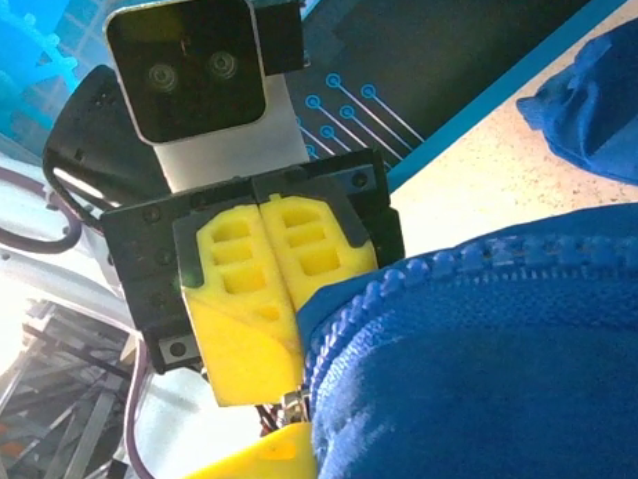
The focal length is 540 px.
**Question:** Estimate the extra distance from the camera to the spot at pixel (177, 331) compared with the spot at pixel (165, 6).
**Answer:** About 46 mm further away.

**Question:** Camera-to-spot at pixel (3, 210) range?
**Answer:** The depth is 341 mm.

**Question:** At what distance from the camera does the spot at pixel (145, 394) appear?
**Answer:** Maybe 946 mm.

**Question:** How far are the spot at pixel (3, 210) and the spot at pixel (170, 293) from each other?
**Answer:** Straight line: 218 mm.

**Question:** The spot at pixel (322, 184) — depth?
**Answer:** The spot at pixel (322, 184) sits about 167 mm away.

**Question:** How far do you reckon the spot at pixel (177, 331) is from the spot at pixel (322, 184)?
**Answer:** Best guess: 78 mm.

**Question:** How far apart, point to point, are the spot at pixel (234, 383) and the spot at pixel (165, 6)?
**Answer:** 103 mm

